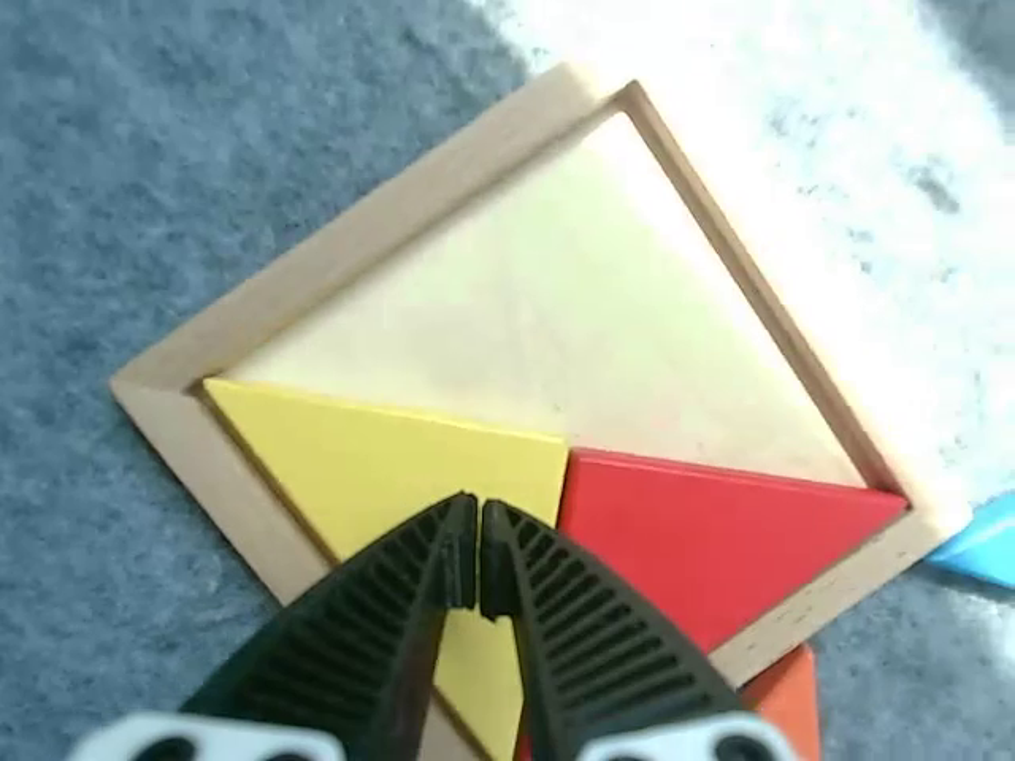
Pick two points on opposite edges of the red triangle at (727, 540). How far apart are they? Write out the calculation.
Actual span ~ 3.6 cm
Edge pixels: (712, 650), (737, 471)
Span in the image = sqrt((737 - 712)**2 + (650 - 471)**2) = 181 px
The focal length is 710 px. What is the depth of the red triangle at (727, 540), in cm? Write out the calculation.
Depth = focal length * actual span / span in the image = 710 * 3.6 / 181 = 14.1 cm
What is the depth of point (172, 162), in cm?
13.6
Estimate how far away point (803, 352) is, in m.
0.15
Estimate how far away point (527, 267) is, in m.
0.14
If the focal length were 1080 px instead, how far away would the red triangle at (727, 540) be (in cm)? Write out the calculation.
Depth = focal length * actual span / span in the image = 1080 * 3.6 / 181 = 21.5 cm
